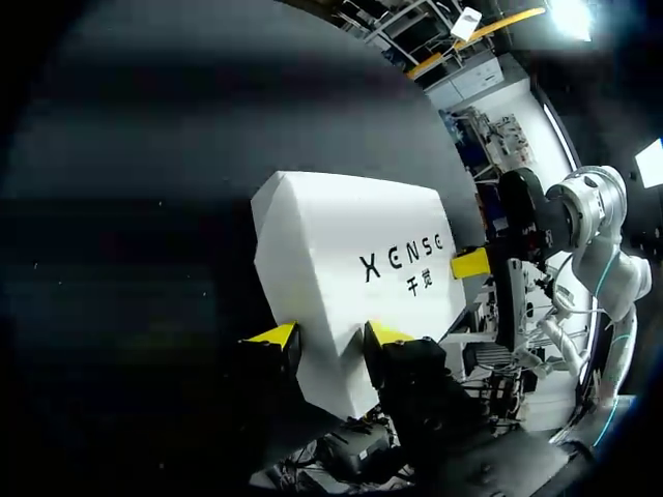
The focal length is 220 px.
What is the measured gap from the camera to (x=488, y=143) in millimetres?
3183

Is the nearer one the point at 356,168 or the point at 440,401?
the point at 440,401

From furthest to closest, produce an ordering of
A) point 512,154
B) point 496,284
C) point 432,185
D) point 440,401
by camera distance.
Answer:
point 512,154 > point 496,284 > point 432,185 > point 440,401

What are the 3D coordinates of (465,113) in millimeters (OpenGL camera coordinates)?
(2731, 2683, -3315)

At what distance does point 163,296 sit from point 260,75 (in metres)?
0.21

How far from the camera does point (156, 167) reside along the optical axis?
9.3cm

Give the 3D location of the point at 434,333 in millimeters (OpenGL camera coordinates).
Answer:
(87, -78, -161)

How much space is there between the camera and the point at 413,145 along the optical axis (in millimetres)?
329

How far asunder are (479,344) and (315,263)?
6.455 feet

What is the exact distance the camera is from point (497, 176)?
10.384 feet

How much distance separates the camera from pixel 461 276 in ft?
0.66

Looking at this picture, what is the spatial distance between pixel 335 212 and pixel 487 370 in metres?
2.28

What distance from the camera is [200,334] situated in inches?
3.64

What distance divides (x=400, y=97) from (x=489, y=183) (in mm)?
4196

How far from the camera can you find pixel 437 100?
3.12 metres

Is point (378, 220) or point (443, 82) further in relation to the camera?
point (443, 82)

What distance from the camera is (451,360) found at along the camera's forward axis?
1373mm
